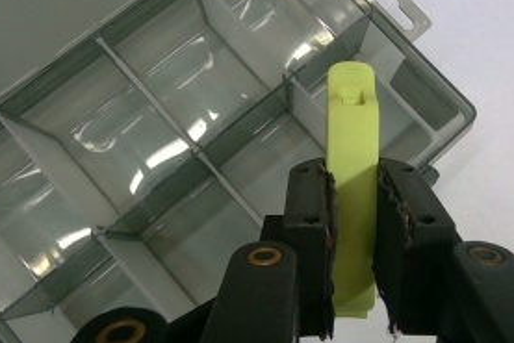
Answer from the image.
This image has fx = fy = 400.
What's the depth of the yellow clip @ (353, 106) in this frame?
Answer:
about 8.7 centimetres
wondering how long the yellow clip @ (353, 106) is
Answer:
about 5.8 centimetres
